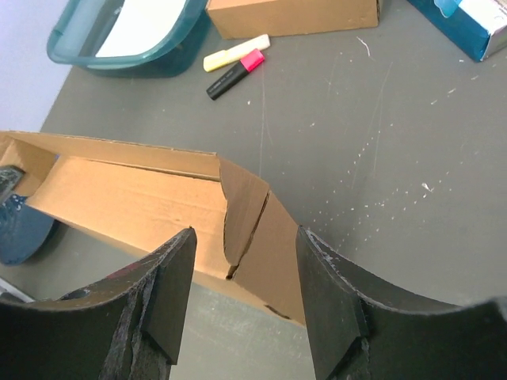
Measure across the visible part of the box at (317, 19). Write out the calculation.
Actual span ≈ 25.7 cm
Opposite edges: (211, 19), (378, 19)
Span in pixels = 378 − 211 = 167 px
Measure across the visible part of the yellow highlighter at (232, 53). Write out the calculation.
Actual span ≈ 11.7 cm
Opposite edges: (203, 65), (269, 39)
Span in pixels = √((269 − 203)² + (65 − 39)²) = 71 px
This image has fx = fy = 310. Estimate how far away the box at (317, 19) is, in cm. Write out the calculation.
Depth = focal length × actual span ÷ span in pixels = 310 × 25.7 ÷ 167 = 47.7 cm
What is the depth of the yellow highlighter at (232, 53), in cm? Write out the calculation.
Depth = focal length × actual span ÷ span in pixels = 310 × 11.7 ÷ 71 = 51.1 cm
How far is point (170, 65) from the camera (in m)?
0.534
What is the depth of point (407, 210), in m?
0.337
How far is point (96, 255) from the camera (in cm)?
50.1
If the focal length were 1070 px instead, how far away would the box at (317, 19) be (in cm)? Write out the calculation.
Depth = focal length × actual span ÷ span in pixels = 1070 × 25.7 ÷ 167 = 164.7 cm
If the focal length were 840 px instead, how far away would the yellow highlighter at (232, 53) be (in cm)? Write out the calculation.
Depth = focal length × actual span ÷ span in pixels = 840 × 11.7 ÷ 71 = 138.4 cm
